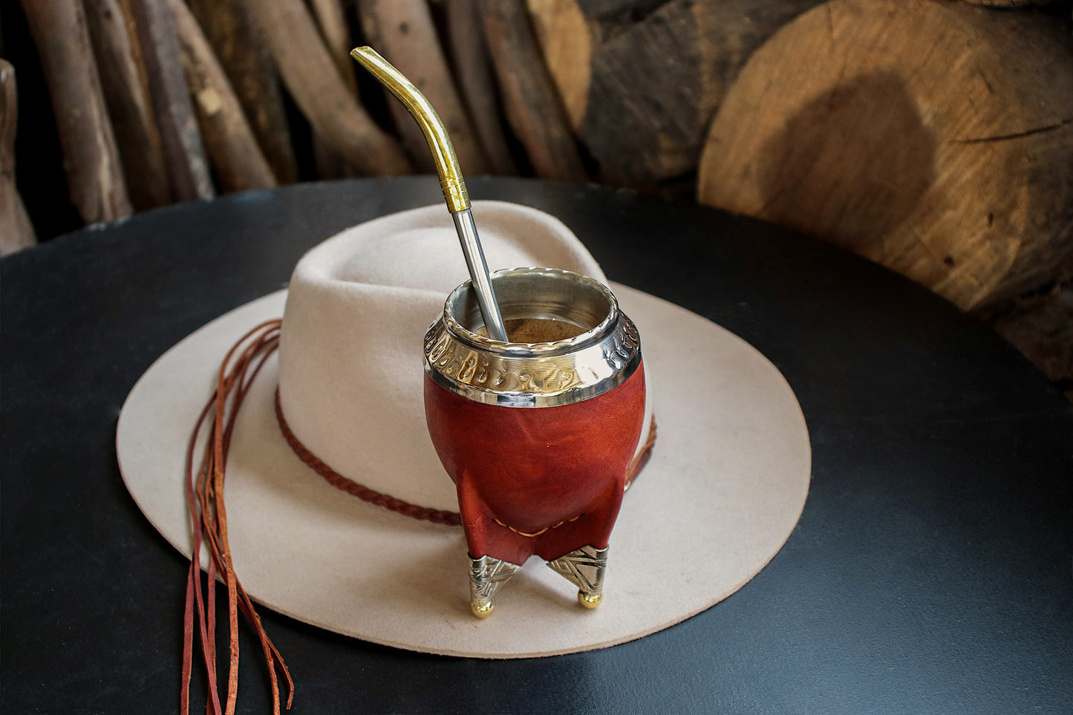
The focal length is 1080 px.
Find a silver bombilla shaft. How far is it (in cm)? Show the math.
Pixel: (446, 180)
Opposite edges: (371, 47), (506, 341)
Size in the image = √((506 − 371)² + (341 − 47)²) = 324 px
Physical size ≈ 14.2 cm
Distance from the camera = focal length × physical size / size in the image = 1080 × 14.2 / 324 = 47.3 cm
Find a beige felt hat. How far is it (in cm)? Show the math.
Pixel: (390, 449)
Opposite edges: (122, 411), (804, 491)
Size in the image = √((804 − 122)² + (491 − 411)²) = 687 px
Physical size ≈ 37.3 cm
Distance from the camera = focal length × physical size / size in the image = 1080 × 37.3 / 687 = 58.6 cm
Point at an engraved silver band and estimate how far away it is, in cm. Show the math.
Pixel: (533, 358)
Opposite edges: (426, 350), (638, 335)
Size in the image = √((638 − 426)² + (350 − 335)²) = 213 px
Physical size ≈ 9.0 cm
Distance from the camera = focal length × physical size / size in the image = 1080 × 9.0 / 213 = 45.6 cm
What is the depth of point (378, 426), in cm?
57.7
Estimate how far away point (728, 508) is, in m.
0.582
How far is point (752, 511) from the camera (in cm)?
58.0
